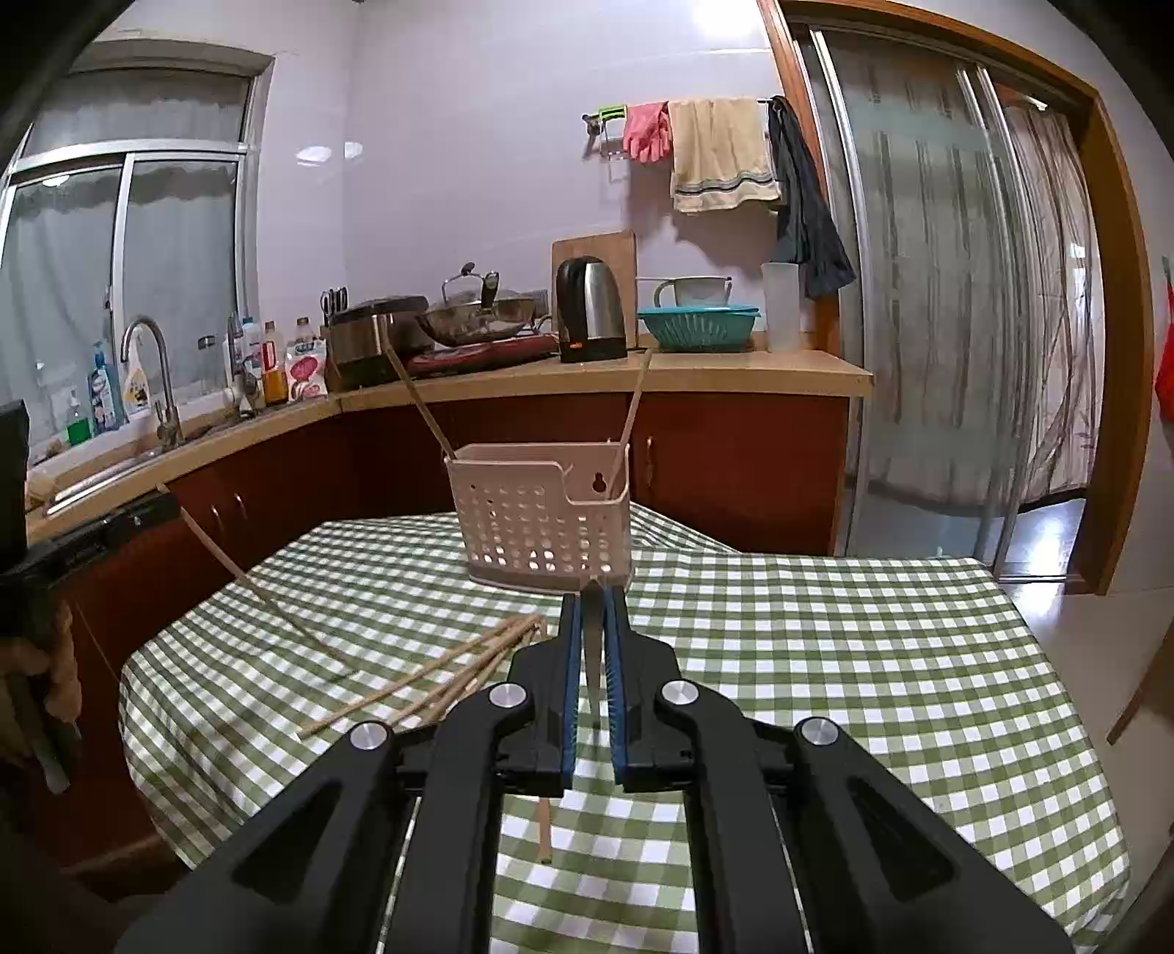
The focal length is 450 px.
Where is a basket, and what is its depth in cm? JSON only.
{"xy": [540, 521], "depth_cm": 43.9}
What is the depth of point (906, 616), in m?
0.352
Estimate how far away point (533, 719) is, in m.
0.073
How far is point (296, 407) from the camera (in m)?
0.914
